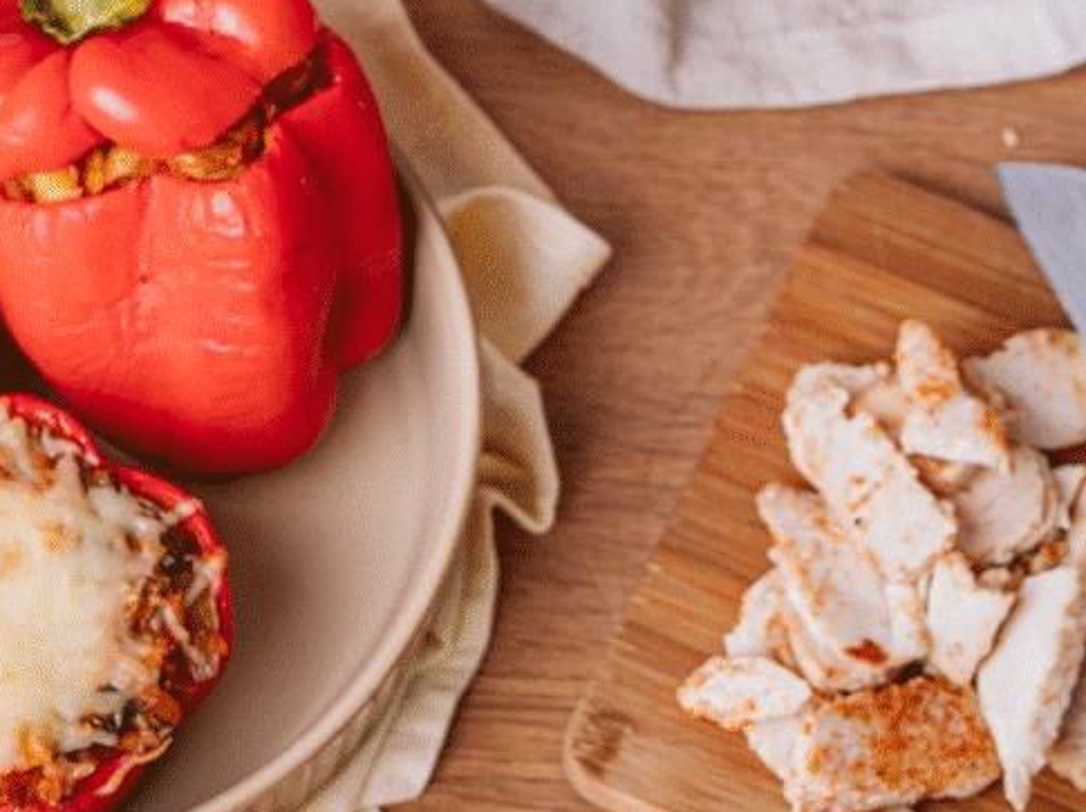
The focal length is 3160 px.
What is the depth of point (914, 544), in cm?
59.7
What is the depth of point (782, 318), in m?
0.642
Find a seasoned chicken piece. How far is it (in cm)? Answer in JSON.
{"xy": [1035, 672], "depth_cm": 57.7}
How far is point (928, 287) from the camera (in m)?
0.645
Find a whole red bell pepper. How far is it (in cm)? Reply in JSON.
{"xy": [169, 175], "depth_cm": 58.0}
